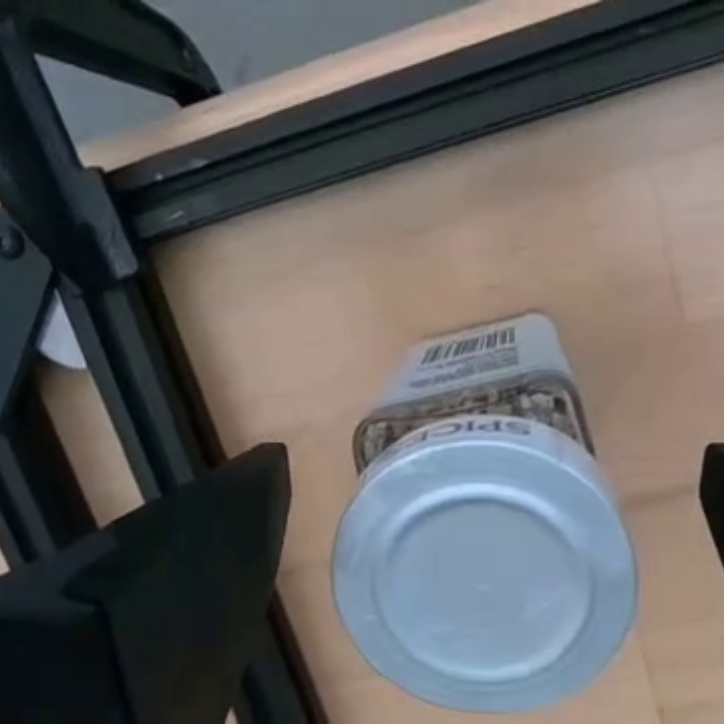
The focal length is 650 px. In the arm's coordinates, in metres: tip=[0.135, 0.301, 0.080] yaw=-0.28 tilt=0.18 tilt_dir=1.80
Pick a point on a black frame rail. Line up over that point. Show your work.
Black frame rail: at (391, 121)
Spot straight below the gripper: (493, 482)
Offset right in the image ≈ -0.025 m
Offset up in the image ≈ 0.070 m
Image right, in the arm's axes = (cos(yaw), sin(yaw)) = (cos(-0.28), sin(-0.28)) = (0.961, -0.276)
Image up, in the arm's axes = (-sin(yaw), cos(yaw)) = (0.276, 0.961)
Move = offset right * image right + offset up * image up = -0.025 * (0.961, -0.276) + 0.070 * (0.276, 0.961) = (-0.005, 0.074) m
Target = tip + move = (0.135, 0.301) + (-0.005, 0.074) = (0.130, 0.375) m
Length of the move = sqrt((-0.005)^2 + 0.074^2) = 0.074 m
Lined up before the move (within 0.02 m)? 0.074 >= 0.02, so no
